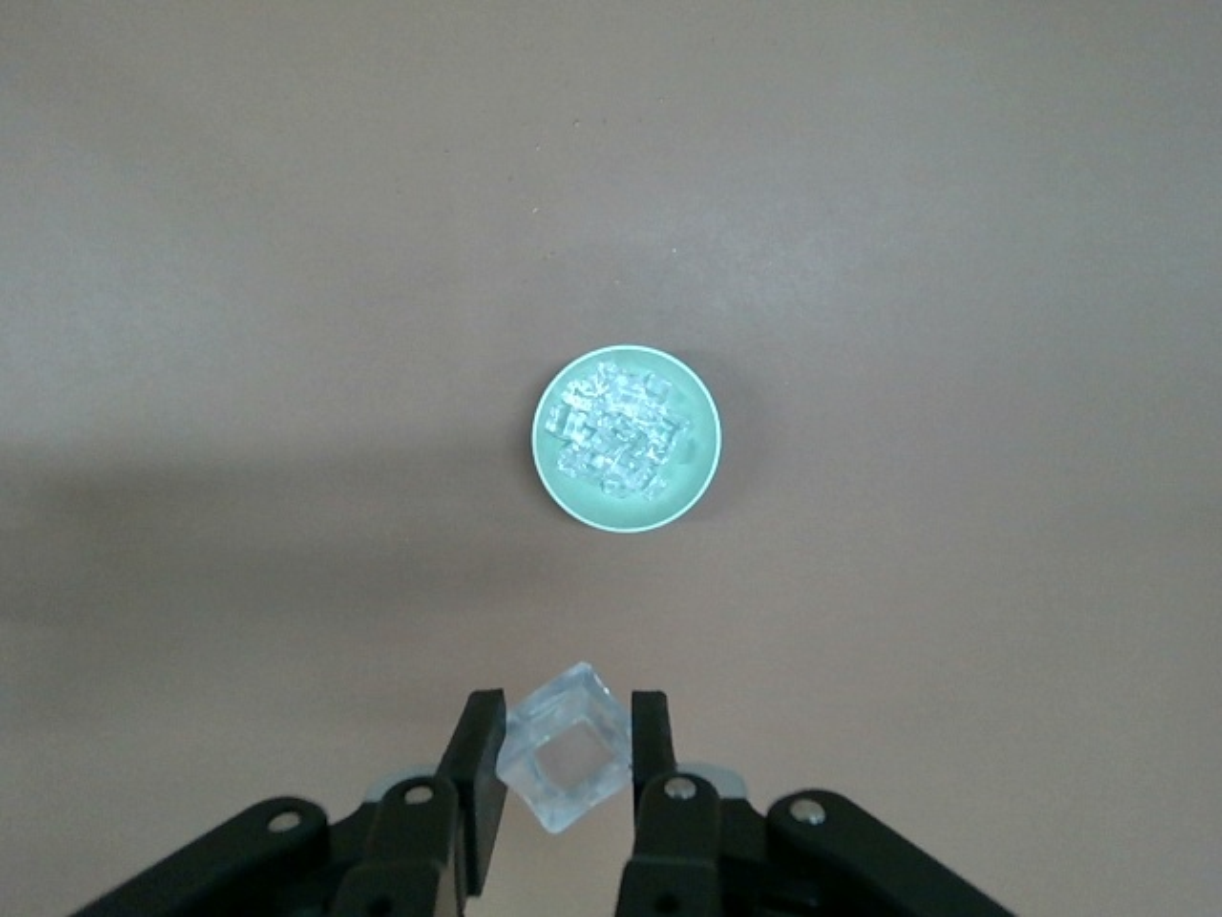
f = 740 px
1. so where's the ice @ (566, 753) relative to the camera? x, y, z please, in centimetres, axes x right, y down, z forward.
-1.1, 6.4, 16.1
